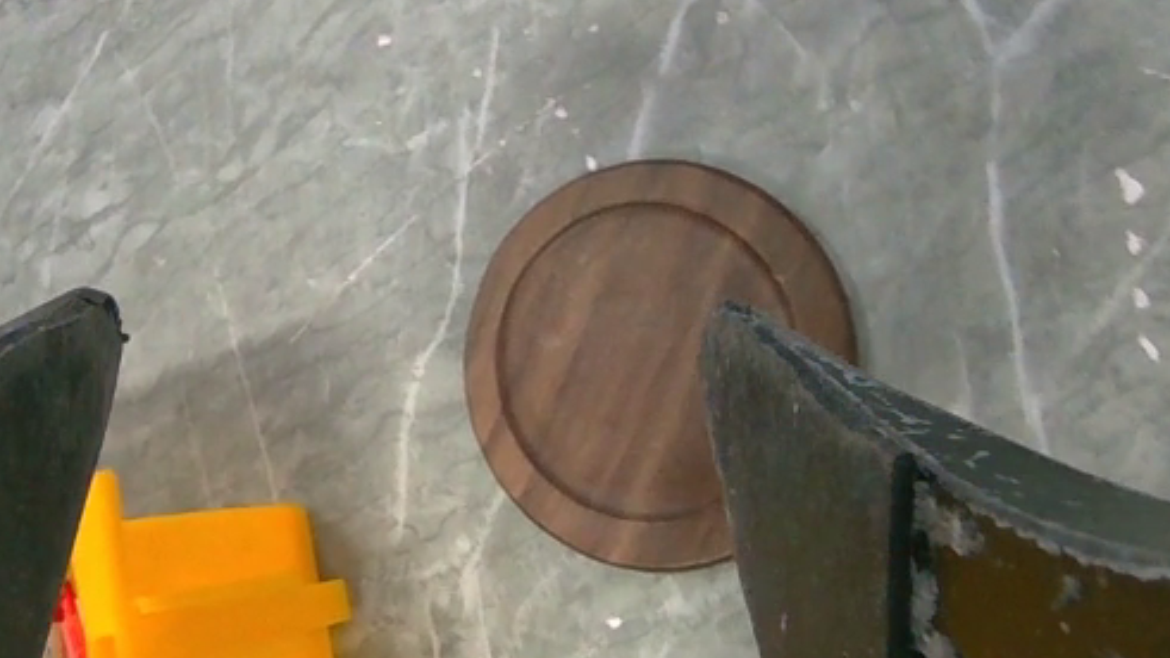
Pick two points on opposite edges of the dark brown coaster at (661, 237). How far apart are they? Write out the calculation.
Actual size ≈ 8.9 cm
Edge pixels: (536, 522), (752, 185)
Size in the image = √((752 - 536)² + (522 - 185)²) = 400 px
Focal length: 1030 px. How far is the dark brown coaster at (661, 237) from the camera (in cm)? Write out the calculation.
Distance from the camera = focal length · actual size / size in the image = 1030 · 8.9 / 400 = 22.9 cm
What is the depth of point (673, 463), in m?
0.22
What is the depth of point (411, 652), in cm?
24.9
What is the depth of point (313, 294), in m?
0.28
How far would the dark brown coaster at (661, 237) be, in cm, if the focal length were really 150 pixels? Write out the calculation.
Distance from the camera = focal length · actual size / size in the image = 150 · 8.9 / 400 = 3.3 cm
